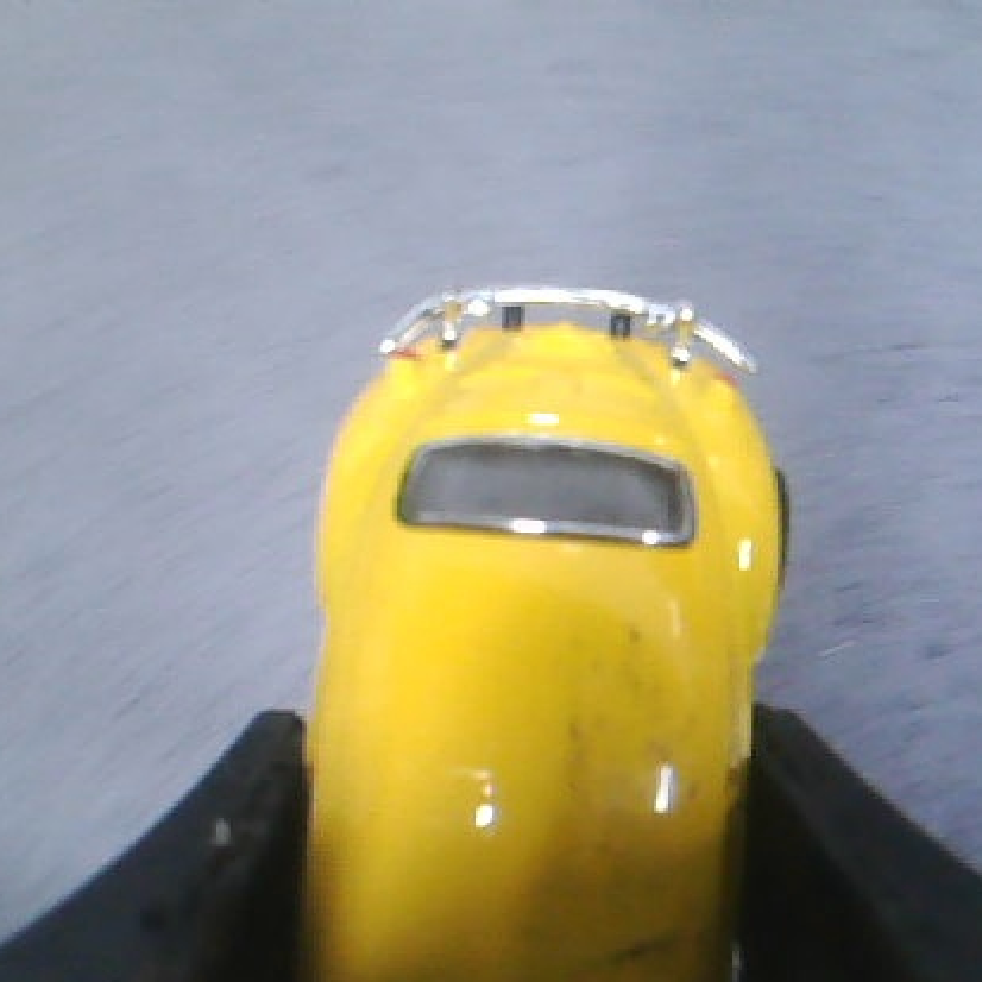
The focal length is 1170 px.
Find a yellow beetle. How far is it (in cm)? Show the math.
Location: (555, 505)
Edges: (315, 704), (748, 739)
Size in the image = sqrt((748 - 315)^2 + (739 - 704)^2) = 434 px
Physical size: about 3.6 cm
Depth = focal length * physical size / size in the image = 1170 * 3.6 / 434 = 9.7 cm
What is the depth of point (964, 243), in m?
0.30
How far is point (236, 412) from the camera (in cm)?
36.4
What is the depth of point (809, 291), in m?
0.31
